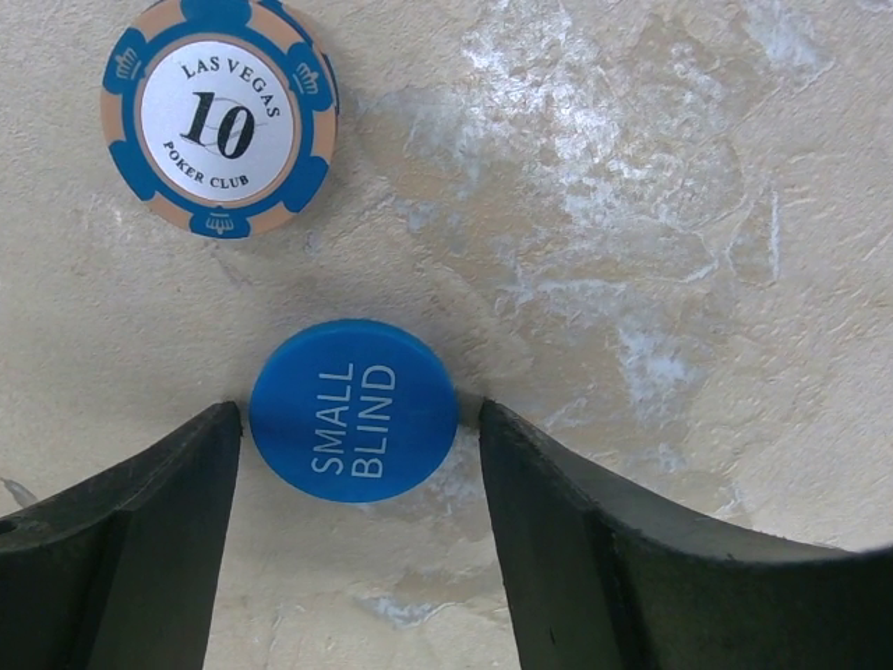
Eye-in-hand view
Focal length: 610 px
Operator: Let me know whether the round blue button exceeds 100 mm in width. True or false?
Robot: False
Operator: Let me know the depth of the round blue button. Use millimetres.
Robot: Depth: 144 mm.
